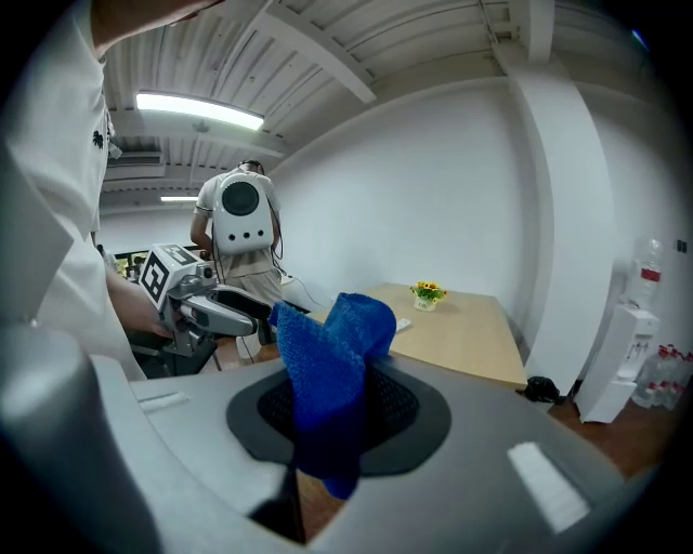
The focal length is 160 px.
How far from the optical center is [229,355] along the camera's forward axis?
1492 mm

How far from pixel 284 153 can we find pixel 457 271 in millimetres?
2759

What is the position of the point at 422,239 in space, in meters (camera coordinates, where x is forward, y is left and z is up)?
(1.297, -0.636, 0.285)

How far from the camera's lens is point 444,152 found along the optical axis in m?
1.022

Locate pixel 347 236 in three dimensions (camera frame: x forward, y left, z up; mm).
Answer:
(1776, 7, 409)

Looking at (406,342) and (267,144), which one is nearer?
(406,342)

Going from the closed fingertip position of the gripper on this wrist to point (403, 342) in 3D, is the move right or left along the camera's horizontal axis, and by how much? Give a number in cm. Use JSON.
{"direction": "right", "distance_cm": 22.0}

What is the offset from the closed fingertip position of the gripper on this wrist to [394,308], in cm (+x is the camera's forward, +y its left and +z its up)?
(80.9, -28.0, -15.4)

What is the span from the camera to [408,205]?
1.310 meters

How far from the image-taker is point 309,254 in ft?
7.284

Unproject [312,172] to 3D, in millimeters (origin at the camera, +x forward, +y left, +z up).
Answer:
(1928, 464, 1328)

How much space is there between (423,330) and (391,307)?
291 mm

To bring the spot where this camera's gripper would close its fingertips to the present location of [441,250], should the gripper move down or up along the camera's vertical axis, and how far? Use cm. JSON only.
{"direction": "up", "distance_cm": 24.0}

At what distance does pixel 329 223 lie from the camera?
1900 mm

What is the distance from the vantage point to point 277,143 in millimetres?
1956

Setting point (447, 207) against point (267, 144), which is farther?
point (267, 144)

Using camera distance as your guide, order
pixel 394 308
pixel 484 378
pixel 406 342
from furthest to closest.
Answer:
pixel 394 308 > pixel 406 342 > pixel 484 378

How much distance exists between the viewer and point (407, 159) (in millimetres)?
1219

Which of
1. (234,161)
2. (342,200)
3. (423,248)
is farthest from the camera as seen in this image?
(234,161)

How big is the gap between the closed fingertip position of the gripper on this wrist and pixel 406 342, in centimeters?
56.8

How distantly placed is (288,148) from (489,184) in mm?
2568

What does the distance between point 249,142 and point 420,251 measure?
2534 mm

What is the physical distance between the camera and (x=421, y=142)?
1.105 meters

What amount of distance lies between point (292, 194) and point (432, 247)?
2.042 metres

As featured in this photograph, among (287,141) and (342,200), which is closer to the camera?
(342,200)

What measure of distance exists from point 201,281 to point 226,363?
183.1cm

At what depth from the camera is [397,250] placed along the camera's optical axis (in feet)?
4.769
